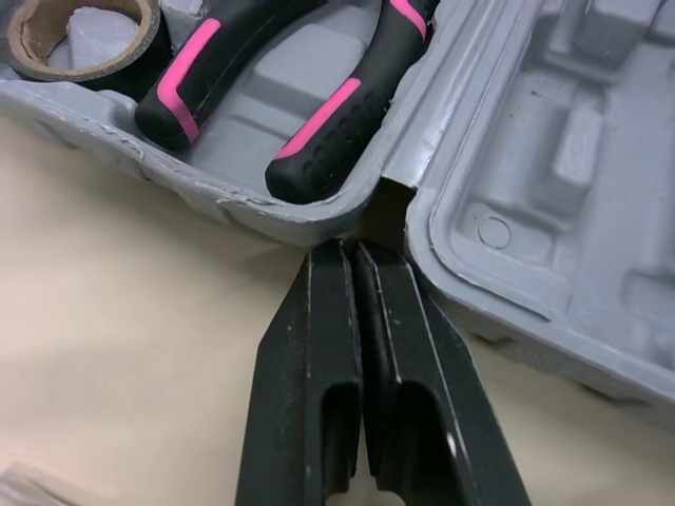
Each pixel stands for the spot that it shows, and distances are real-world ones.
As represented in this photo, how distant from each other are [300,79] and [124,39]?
0.149ft

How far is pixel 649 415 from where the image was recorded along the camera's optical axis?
0.081 meters

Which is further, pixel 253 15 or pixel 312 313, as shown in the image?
pixel 253 15

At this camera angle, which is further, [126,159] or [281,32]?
[281,32]

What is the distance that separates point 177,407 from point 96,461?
0.019m

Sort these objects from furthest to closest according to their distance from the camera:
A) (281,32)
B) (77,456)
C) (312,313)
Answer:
(281,32)
(77,456)
(312,313)

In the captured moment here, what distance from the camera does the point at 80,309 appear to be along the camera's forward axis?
3.87 inches

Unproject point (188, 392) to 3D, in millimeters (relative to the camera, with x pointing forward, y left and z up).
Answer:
(90, 33, -31)

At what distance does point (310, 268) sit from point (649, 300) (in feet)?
0.244

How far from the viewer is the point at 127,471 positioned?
0.273 ft

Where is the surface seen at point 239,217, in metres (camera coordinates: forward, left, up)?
(0.088, 0.021, 0.007)

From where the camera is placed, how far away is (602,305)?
8.9 cm

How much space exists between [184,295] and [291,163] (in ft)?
0.134

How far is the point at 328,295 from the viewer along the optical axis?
6.9 centimetres

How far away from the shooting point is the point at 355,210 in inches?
3.19

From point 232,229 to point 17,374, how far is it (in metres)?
0.059

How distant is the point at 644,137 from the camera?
0.107 metres

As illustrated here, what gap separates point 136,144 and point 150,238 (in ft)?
0.083

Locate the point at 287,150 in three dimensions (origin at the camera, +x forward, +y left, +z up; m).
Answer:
(0.087, 0.011, 0.021)

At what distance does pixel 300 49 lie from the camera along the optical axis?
113 millimetres

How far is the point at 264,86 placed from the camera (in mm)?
109

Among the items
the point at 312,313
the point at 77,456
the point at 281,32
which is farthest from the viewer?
the point at 281,32
